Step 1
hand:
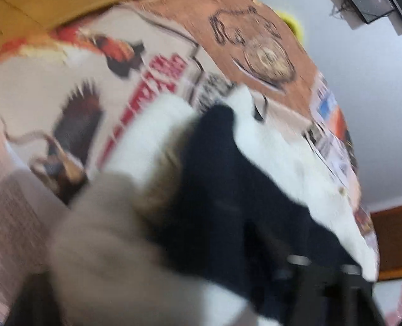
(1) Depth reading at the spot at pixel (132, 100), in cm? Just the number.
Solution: 15.9
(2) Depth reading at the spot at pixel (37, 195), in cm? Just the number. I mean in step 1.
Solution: 8.8
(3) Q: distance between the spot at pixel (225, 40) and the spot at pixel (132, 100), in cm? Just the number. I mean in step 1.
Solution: 27.2
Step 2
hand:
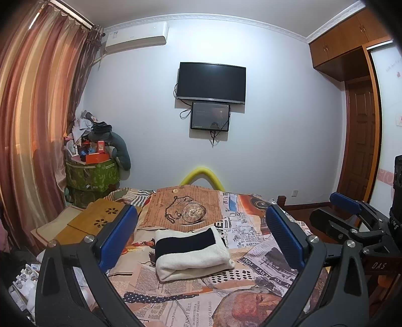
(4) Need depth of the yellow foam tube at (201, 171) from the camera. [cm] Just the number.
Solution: 171.2
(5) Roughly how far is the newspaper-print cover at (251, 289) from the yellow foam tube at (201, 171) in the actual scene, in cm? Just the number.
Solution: 146.3
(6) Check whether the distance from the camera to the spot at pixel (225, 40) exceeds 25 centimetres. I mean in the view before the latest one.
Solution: yes
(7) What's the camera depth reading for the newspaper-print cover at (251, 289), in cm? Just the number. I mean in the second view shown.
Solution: 27.2
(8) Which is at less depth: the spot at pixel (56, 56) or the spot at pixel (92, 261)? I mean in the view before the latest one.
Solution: spot at pixel (92, 261)
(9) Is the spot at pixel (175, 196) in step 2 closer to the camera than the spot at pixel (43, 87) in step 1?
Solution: no
